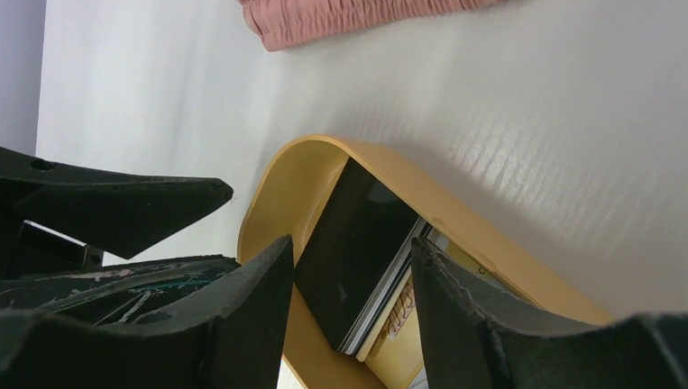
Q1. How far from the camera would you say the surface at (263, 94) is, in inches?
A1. 9.8

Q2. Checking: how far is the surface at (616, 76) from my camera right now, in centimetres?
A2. 13.0

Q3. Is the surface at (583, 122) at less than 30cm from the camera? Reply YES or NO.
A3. YES

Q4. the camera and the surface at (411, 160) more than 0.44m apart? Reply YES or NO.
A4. NO

